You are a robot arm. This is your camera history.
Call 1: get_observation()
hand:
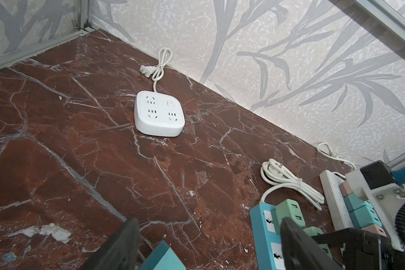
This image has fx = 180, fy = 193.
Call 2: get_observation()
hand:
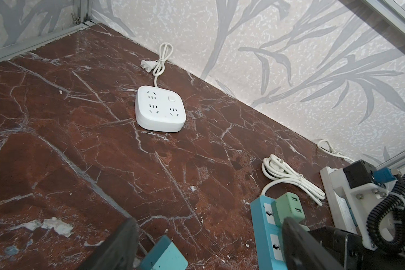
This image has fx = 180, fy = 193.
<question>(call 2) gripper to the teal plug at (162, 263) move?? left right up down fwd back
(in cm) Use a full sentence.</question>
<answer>The fingertips will meet the teal plug at (162, 263) after a gripper-frame move of 5.3 centimeters to the left, 14.1 centimeters down and 6.1 centimeters forward.</answer>
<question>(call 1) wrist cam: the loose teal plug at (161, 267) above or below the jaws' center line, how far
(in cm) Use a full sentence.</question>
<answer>The TCP, moving up or down in the tool frame to center on the loose teal plug at (161, 267), needs to go 14.6 centimeters down.</answer>
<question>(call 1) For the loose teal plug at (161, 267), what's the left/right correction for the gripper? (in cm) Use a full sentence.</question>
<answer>The sideways correction needed to align the end effector with the loose teal plug at (161, 267) is 5.4 centimeters to the left.</answer>
